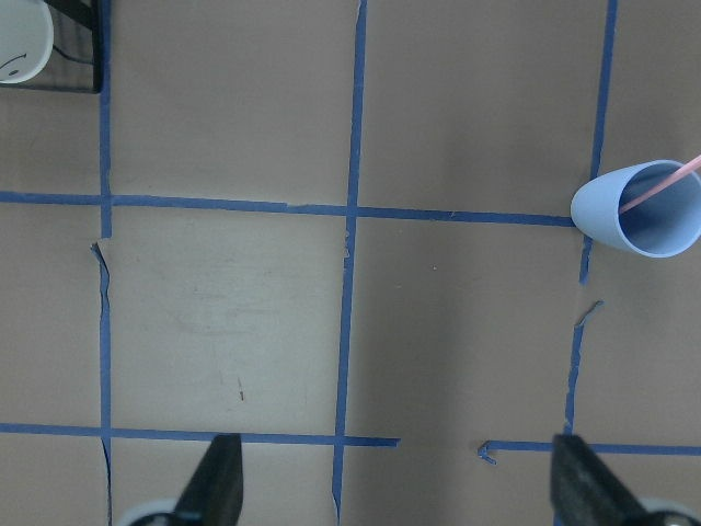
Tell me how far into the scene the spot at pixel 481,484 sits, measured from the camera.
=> around 21.4 inches
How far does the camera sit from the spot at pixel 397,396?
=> around 20.8 inches
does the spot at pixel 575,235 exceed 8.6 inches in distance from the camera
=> yes
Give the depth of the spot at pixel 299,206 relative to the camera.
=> around 19.8 inches
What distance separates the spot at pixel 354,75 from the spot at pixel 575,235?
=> around 10.8 inches
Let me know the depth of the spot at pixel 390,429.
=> around 21.0 inches
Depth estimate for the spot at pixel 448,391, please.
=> around 20.9 inches
